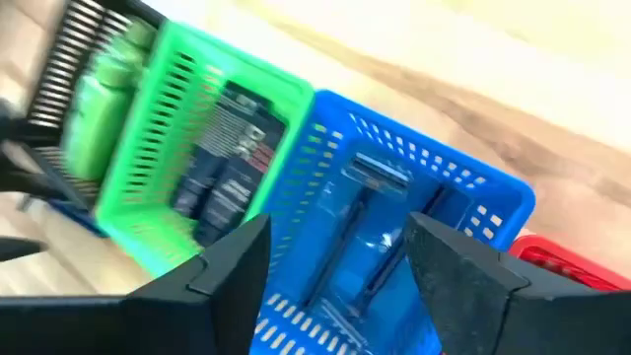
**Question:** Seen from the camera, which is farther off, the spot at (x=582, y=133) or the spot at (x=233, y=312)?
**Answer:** That would be the spot at (x=582, y=133).

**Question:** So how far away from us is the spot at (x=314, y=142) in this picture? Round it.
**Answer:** Approximately 7 inches.

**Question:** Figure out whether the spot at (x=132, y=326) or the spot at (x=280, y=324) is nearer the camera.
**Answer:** The spot at (x=132, y=326), it seems.

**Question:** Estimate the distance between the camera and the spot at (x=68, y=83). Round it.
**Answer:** 11 inches.

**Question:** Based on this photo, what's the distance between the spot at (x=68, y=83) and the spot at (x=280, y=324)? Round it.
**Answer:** It's about 10 inches.

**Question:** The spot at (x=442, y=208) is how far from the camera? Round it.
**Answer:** About 8 inches from the camera.

